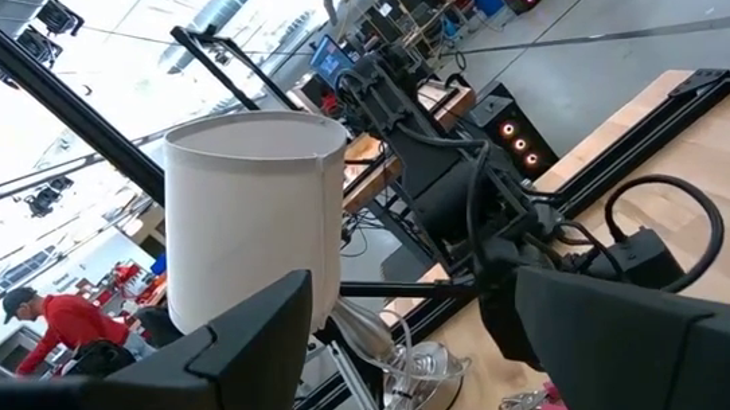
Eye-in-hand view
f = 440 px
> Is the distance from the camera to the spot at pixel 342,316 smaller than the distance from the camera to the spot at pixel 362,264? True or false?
True.
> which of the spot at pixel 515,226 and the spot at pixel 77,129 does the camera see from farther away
My answer is the spot at pixel 77,129.
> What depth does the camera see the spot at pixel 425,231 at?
Somewhere near 35.1 centimetres.
